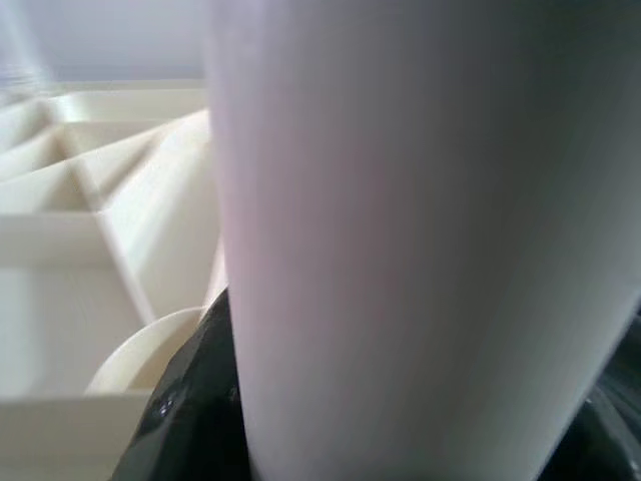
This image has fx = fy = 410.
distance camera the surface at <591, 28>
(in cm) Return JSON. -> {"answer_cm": 4.1}
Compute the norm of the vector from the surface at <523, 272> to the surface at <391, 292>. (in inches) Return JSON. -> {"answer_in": 0.6}
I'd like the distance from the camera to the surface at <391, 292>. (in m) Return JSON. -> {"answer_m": 0.052}
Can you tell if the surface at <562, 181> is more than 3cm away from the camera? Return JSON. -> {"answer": true}
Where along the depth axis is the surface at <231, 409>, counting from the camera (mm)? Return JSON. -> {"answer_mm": 61}
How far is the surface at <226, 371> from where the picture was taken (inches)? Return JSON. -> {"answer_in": 2.5}
